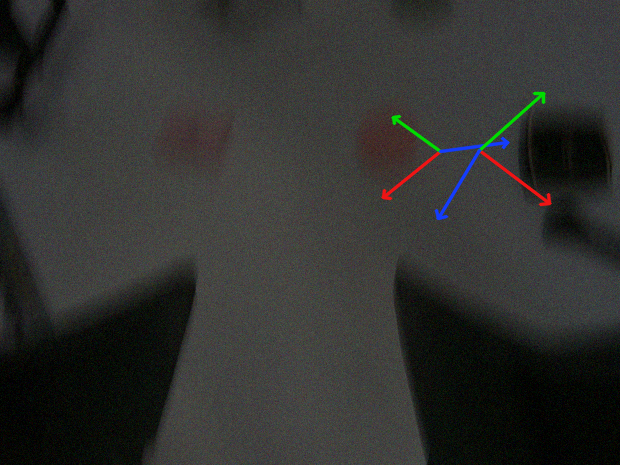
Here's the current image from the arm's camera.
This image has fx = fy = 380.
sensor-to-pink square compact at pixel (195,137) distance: 396 millimetres
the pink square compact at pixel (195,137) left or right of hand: left
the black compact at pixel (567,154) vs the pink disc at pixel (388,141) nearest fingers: the pink disc
